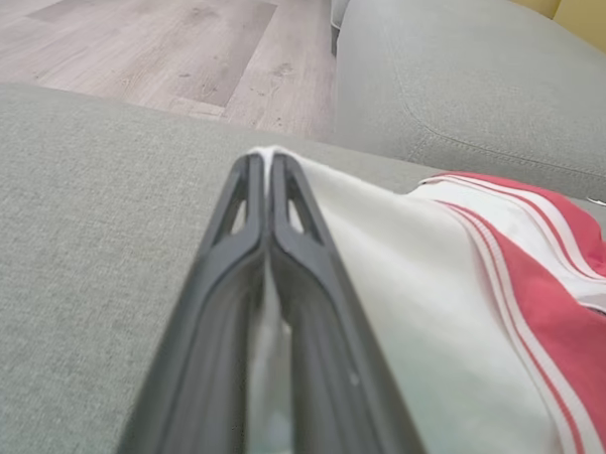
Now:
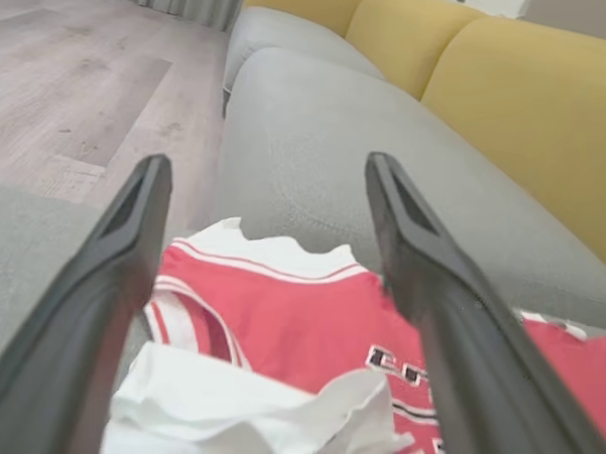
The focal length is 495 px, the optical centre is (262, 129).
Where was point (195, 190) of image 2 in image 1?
[311, 126]
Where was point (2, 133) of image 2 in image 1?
[130, 80]
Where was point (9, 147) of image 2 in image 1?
[137, 92]
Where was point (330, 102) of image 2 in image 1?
[452, 23]
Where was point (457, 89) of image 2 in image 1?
[596, 2]
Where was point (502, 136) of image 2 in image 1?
out of view
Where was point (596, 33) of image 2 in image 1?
out of view
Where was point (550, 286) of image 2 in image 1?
out of view
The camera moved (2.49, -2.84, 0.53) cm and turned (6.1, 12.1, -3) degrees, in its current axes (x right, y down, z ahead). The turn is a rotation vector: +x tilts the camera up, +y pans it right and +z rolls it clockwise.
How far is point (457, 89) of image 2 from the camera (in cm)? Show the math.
Match in image 1: (596, 2)
Lens distortion: too large to triangulate
Depth by eye ≈ 146.0 cm
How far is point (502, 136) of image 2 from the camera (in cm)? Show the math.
Match in image 1: out of view, so can't triangulate
Depth by eye ≈ 117.1 cm
